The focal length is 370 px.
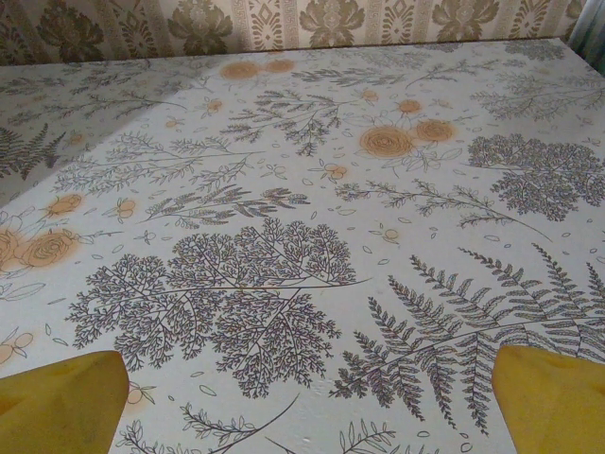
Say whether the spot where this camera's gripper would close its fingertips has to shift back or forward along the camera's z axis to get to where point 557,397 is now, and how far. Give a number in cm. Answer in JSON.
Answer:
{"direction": "back", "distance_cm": 2.2}

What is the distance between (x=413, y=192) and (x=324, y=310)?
107 mm

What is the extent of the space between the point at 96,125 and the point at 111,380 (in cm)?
29.4

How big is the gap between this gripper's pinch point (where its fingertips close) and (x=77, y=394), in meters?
0.051

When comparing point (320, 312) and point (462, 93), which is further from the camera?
point (462, 93)

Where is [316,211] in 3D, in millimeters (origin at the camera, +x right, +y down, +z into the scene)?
(7, -10, 239)

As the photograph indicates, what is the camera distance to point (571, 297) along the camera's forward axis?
0.191 meters

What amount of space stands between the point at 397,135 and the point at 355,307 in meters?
0.157

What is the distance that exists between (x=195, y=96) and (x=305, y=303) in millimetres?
242

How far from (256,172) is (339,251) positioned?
0.300 ft

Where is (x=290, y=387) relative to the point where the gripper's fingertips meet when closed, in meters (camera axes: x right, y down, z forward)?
(-0.008, 0.037, 0.073)

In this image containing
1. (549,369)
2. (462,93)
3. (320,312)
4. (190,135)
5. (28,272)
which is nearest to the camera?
(549,369)

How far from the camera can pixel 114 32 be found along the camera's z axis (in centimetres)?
39.7

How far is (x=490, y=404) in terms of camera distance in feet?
0.520

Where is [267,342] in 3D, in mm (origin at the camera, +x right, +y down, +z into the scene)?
(-18, 57, 181)

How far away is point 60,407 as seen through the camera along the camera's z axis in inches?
2.76

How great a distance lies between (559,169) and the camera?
256 mm

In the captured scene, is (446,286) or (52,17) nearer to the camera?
(446,286)

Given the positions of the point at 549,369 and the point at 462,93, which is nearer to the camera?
the point at 549,369

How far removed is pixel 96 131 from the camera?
310 millimetres

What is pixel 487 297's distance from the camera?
19.3cm

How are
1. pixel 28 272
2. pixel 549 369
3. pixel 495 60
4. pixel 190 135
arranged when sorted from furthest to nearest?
pixel 495 60 > pixel 190 135 > pixel 28 272 > pixel 549 369

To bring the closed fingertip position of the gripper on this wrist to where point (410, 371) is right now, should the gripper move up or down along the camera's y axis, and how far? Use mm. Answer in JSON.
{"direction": "down", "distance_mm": 31}

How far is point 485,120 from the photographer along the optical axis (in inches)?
11.75

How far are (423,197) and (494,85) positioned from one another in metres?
0.172

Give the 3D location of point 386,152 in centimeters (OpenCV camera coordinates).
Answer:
(6.1, -5.5, 27.6)

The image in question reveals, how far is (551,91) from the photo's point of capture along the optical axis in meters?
0.325
